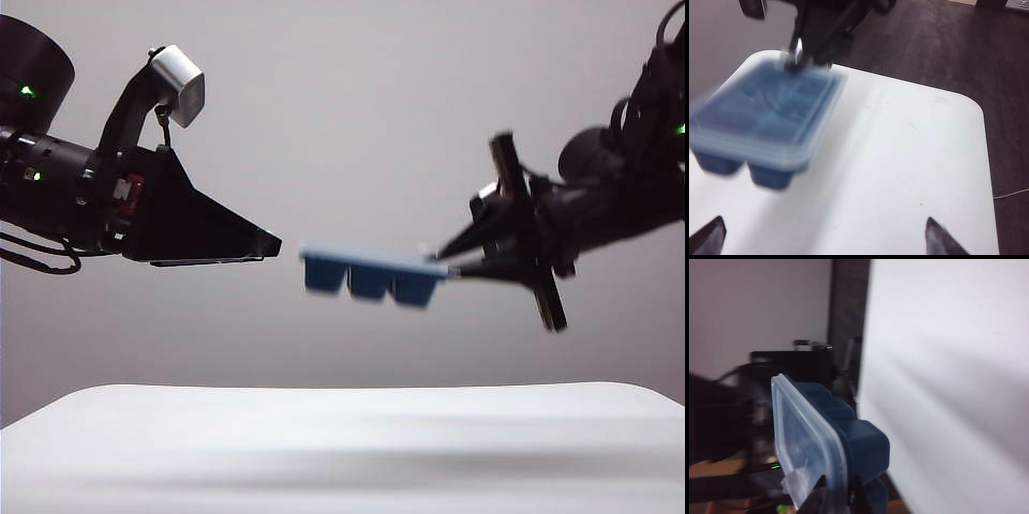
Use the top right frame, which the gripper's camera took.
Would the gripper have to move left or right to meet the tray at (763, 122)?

left

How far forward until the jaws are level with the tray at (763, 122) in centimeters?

7.8

